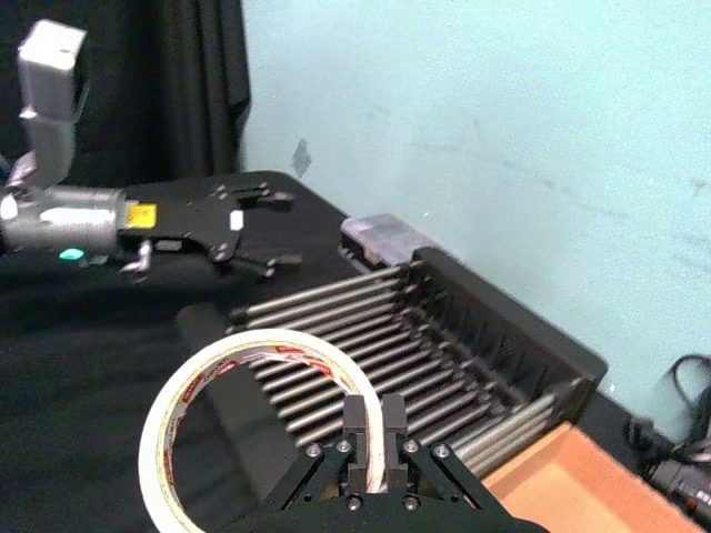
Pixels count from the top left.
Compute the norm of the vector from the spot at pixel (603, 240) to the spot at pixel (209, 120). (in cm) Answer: roughly 87.2 cm
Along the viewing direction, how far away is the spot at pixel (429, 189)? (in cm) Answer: roughly 58.5 cm
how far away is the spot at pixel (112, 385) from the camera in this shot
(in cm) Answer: roughly 38.8 cm
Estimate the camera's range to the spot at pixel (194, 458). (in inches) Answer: roughly 13.3 in
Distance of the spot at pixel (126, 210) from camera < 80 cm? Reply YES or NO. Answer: YES
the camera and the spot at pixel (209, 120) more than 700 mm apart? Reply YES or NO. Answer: YES
